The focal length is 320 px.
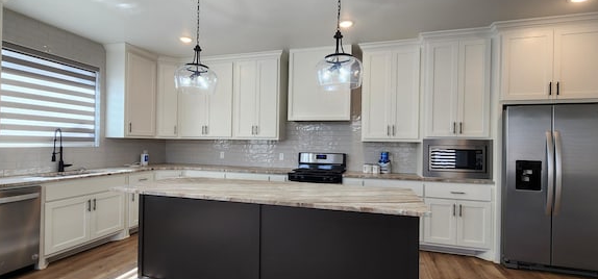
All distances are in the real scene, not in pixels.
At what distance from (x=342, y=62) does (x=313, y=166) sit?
2.30 meters

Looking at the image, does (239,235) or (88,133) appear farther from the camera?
(88,133)

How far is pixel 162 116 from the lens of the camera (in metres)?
4.58

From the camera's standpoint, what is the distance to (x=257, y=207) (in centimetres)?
219

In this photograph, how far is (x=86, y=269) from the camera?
2.84 m

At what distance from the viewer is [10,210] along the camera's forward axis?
2.54 meters

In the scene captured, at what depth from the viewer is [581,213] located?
293cm

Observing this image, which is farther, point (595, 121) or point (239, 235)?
point (595, 121)

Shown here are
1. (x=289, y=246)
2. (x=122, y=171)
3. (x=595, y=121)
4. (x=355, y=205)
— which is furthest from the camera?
(x=122, y=171)

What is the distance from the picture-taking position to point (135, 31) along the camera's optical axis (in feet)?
11.7

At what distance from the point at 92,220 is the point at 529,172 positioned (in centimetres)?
441

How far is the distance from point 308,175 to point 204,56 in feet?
7.65

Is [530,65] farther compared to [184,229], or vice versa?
[530,65]

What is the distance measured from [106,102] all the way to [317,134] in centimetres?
284

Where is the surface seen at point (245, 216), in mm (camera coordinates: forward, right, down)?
(2218, -381, 542)

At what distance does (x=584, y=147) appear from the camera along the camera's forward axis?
2929 millimetres

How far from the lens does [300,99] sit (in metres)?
4.16

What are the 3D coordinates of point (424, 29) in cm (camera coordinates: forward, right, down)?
(345, 135, -118)

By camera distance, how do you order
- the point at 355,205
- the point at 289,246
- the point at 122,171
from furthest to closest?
1. the point at 122,171
2. the point at 289,246
3. the point at 355,205

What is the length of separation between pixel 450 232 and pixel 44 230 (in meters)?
3.97

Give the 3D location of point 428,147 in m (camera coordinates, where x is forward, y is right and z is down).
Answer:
(3.65, 1.48, 0.09)

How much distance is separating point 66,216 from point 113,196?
22.3 inches

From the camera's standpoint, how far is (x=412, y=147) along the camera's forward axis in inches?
161
